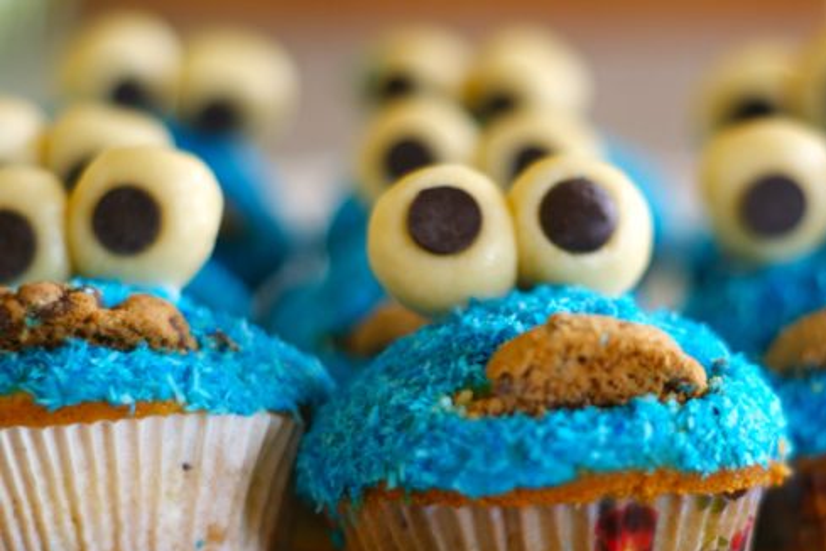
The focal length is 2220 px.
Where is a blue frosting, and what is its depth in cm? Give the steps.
Position in the image: (527, 447)
Opposite edges: (311, 430), (774, 399)
Apparent size = sqrt((774 - 311)^2 + (430 - 399)^2) = 464 px
True size: about 6.6 cm
Distance from the camera = focal length * true size / apparent size = 2220 * 6.6 / 464 = 31.6 cm
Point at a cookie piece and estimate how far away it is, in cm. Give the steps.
Position in the image: (586, 367)
Opposite edges: (487, 376), (693, 359)
Apparent size = sqrt((693 - 487)^2 + (376 - 359)^2) = 207 px
True size: about 2.9 cm
Distance from the camera = focal length * true size / apparent size = 2220 * 2.9 / 207 = 31.1 cm
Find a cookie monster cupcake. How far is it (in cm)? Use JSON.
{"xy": [539, 426], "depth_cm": 30.7}
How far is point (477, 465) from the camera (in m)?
0.31
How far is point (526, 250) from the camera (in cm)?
34.1
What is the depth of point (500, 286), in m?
0.34
